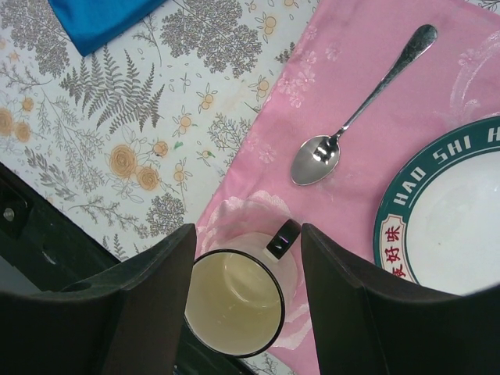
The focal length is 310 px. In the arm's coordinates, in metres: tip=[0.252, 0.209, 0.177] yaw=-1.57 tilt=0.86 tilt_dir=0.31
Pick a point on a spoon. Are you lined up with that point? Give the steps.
Spoon: pixel (316, 158)
Spot straight below the gripper: (303, 200)
Gap right in the picture ≈ 0.014 m
Gap up in the picture ≈ 0.039 m
Picture right, in the arm's axes = (cos(yaw), sin(yaw)) = (cos(-1.57), sin(-1.57)) = (0.001, -1.000)
Picture up, in the arm's axes = (-sin(yaw), cos(yaw)) = (1.000, 0.001)
Move = gap right · picture right + gap up · picture up = 0.014 · (0.001, -1.000) + 0.039 · (1.000, 0.001) = (0.039, -0.014) m
New position = tip + move = (0.252, 0.209) + (0.039, -0.014) = (0.291, 0.195) m
Distance to move = √(0.039² + (-0.014)²) = 0.041 m
Lined up (within 0.02 m)? 0.041 ≥ 0.02, so no
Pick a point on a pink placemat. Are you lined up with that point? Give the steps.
Pink placemat: pixel (351, 42)
Spot straight below the gripper: (303, 200)
Gap right in the picture ≈ 0.043 m
Gap up in the picture ≈ 0.140 m
Picture right, in the arm's axes = (cos(yaw), sin(yaw)) = (cos(-1.57), sin(-1.57)) = (0.001, -1.000)
Picture up, in the arm's axes = (-sin(yaw), cos(yaw)) = (1.000, 0.001)
Move = gap right · picture right + gap up · picture up = 0.043 · (0.001, -1.000) + 0.140 · (1.000, 0.001) = (0.140, -0.043) m
New position = tip + move = (0.252, 0.209) + (0.140, -0.043) = (0.392, 0.166) m
Distance to move = √(0.140² + (-0.043)²) = 0.146 m
Lined up (within 0.02 m)? 0.146 ≥ 0.02, so no
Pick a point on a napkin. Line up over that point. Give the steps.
Napkin: pixel (91, 23)
Spot straight below the gripper: (303, 200)
Gap right in the picture ≈ -0.247 m
Gap up in the picture ≈ 0.201 m
Picture right, in the arm's axes = (cos(yaw), sin(yaw)) = (cos(-1.57), sin(-1.57)) = (0.001, -1.000)
Picture up, in the arm's axes = (-sin(yaw), cos(yaw)) = (1.000, 0.001)
Move = gap right · picture right + gap up · picture up = -0.247 · (0.001, -1.000) + 0.201 · (1.000, 0.001) = (0.201, 0.247) m
New position = tip + move = (0.252, 0.209) + (0.201, 0.247) = (0.453, 0.456) m
Distance to move = √(0.201² + 0.247²) = 0.318 m
Lined up before moving (within 0.02 m)? 0.318 ≥ 0.02, so no
